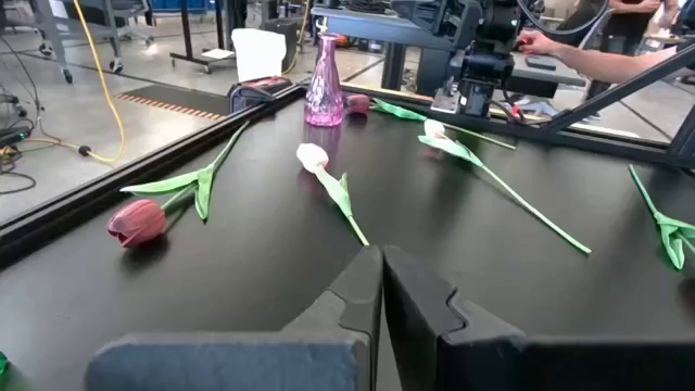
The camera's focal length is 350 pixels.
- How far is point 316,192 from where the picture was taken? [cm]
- About 41.7 centimeters
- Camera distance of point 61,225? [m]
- About 0.318 meters
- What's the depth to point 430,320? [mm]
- About 62 millimeters
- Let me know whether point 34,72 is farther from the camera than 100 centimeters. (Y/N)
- Y
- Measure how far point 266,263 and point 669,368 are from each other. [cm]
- About 29.6 centimeters
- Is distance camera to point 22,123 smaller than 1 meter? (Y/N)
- N
